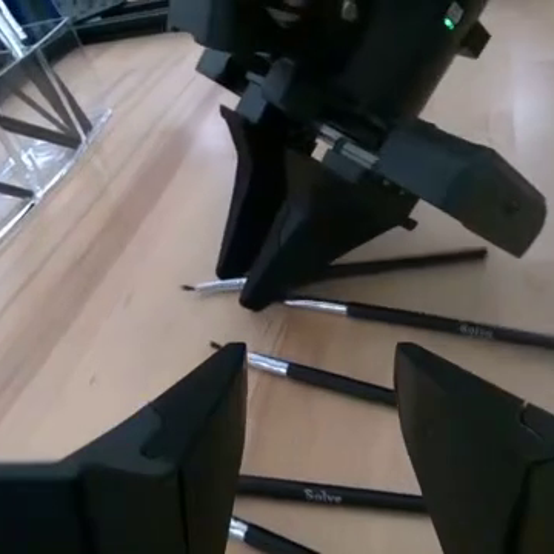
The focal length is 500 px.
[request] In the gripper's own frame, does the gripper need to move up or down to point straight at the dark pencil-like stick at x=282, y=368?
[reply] down
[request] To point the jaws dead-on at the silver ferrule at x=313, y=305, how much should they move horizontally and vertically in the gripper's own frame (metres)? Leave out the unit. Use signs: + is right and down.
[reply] [0.005, 0.030]
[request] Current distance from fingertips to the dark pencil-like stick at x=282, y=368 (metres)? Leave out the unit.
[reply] 0.092
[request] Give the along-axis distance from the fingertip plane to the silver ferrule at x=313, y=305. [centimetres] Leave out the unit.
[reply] 10.8
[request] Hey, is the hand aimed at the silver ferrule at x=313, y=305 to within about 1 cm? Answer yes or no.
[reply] No.
